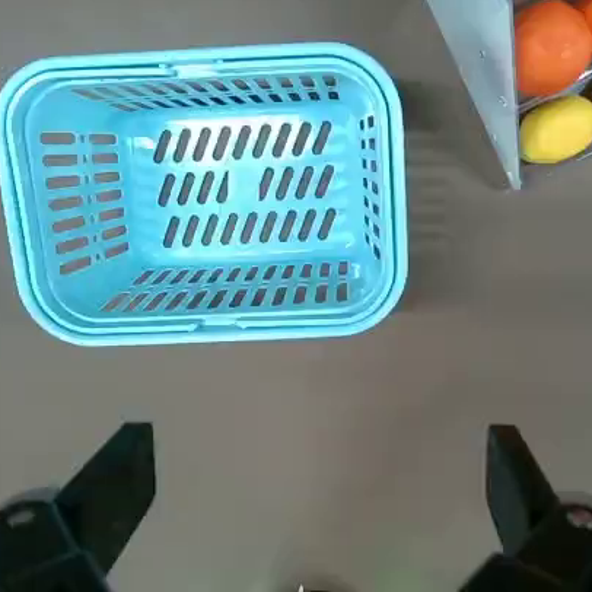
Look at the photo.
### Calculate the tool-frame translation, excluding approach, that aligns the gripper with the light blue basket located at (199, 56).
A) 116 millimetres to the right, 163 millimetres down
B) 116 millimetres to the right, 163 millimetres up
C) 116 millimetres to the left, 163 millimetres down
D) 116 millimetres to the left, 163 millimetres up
D

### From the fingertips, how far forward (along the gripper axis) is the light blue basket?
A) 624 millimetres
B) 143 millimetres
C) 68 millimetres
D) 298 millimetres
D

